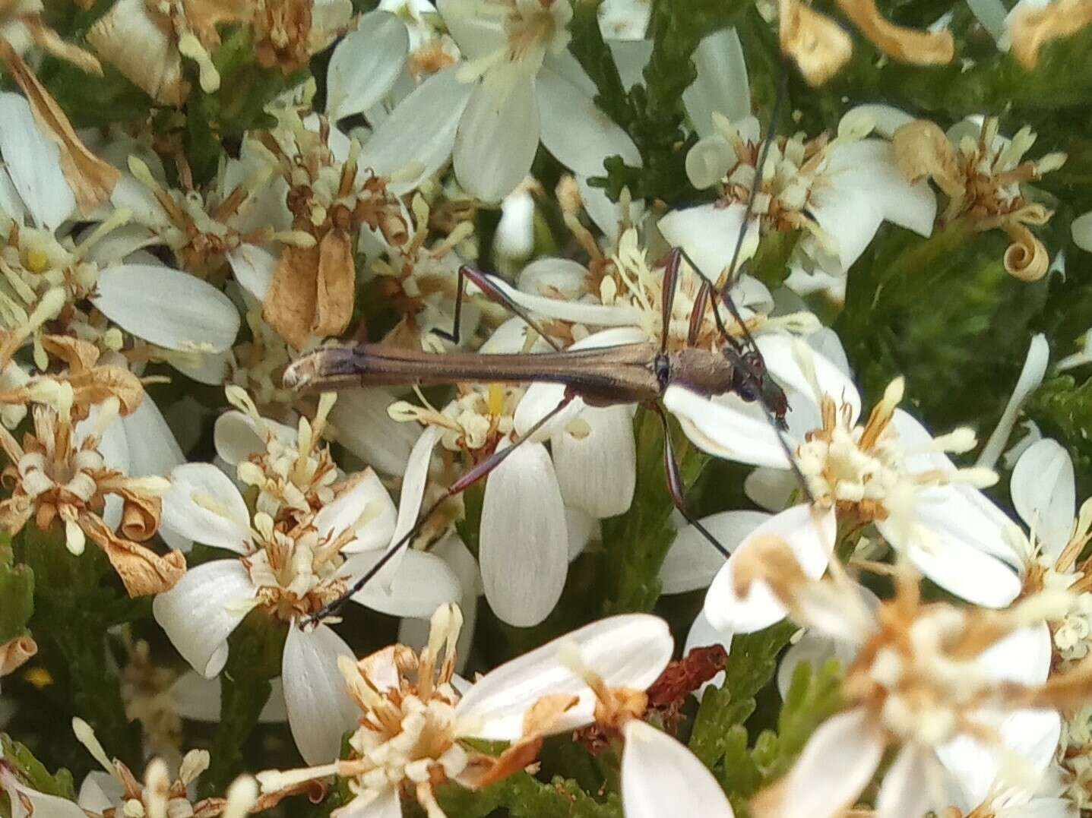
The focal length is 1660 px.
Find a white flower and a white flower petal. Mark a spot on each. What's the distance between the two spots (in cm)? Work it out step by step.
White flower: pixel (484, 711), depth ≈ 4.7 cm
White flower petal: pixel (549, 675), depth ≈ 4.7 cm
Gap in the image plane ≈ 0.2 cm
Depth gap = 4.7 - 4.7 = 0.0 cm
Straight-line distance = √(gap in the image plane² + depth gap²) = √(0.2² + 0.0²) = 0.2 cm
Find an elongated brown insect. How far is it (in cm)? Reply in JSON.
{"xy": [572, 369], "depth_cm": 5.6}
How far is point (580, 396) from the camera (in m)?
0.055
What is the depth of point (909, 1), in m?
0.057
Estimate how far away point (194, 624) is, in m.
0.051
